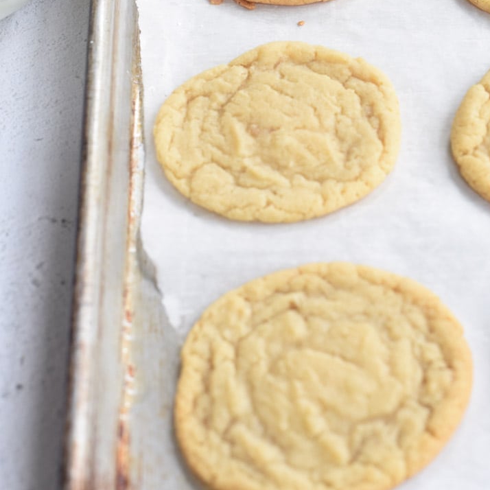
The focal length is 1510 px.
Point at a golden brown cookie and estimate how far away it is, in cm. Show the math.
Pixel: (320, 388)
Endpoints: (178, 431), (466, 344)
Span in pixels = √((466 - 178)² + (431 - 344)²) = 301 px
True span ≈ 8.5 cm
Depth = focal length × true span / span in pixels = 1510 × 8.5 / 301 = 42.6 cm
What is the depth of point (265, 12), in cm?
52.7
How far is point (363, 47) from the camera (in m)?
0.52
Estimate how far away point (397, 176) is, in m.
0.48
